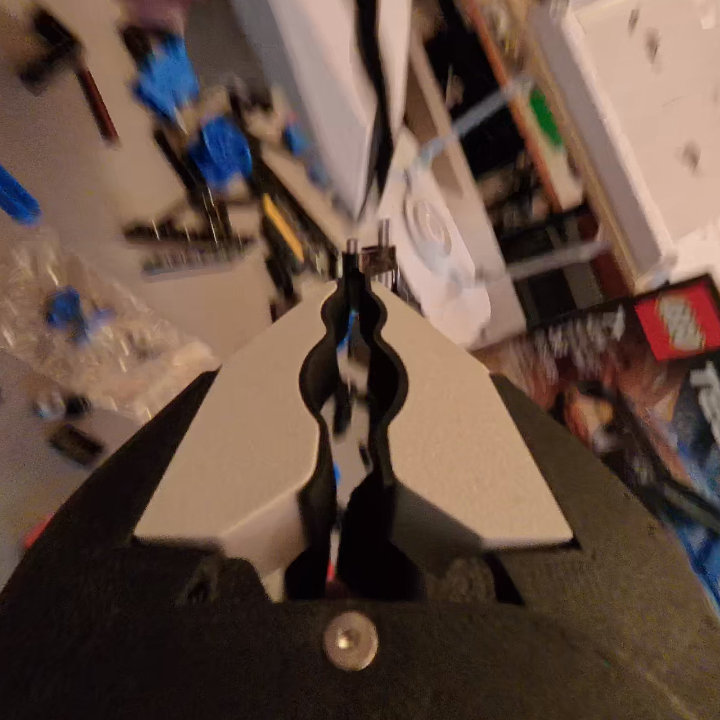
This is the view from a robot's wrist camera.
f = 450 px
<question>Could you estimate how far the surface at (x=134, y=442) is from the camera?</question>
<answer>around 7.9 centimetres</answer>
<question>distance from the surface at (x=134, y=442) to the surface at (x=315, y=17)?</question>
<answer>around 10.0 centimetres</answer>
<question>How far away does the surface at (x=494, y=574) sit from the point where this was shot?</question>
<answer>around 6.3 centimetres</answer>
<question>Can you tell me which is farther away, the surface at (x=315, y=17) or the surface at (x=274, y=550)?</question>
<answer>the surface at (x=315, y=17)</answer>
